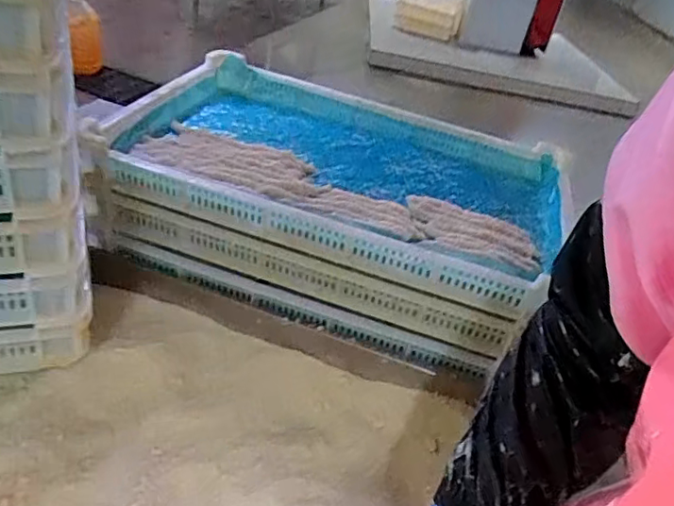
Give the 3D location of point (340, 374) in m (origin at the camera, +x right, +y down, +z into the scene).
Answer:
(0.004, 0.149, 0.703)

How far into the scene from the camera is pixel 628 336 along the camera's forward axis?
1.100 feet

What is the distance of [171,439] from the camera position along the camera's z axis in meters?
0.605

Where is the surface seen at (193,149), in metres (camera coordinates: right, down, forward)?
(-0.191, -0.137, 0.760)

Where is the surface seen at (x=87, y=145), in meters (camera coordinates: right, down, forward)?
(-0.277, -0.119, 0.636)

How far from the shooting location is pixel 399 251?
616 mm

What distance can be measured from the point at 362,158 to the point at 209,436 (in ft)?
1.451

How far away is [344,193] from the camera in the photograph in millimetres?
737

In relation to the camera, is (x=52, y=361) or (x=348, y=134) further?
(x=348, y=134)

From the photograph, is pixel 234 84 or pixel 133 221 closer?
pixel 133 221

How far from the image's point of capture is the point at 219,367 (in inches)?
26.70

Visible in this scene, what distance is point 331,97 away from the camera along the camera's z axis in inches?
38.28

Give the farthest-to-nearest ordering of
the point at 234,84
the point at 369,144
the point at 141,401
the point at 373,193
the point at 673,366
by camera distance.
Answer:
the point at 234,84
the point at 369,144
the point at 373,193
the point at 141,401
the point at 673,366

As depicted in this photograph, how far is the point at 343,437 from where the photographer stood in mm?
638

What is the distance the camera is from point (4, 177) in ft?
1.447

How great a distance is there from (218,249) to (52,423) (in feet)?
0.837

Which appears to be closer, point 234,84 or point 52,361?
point 52,361

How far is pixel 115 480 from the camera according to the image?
54.6 centimetres

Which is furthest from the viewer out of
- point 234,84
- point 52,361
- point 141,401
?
point 234,84

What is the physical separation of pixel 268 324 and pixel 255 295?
0.040 metres

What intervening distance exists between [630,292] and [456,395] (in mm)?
388

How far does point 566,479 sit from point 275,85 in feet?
2.530

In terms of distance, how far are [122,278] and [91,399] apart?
0.599 ft
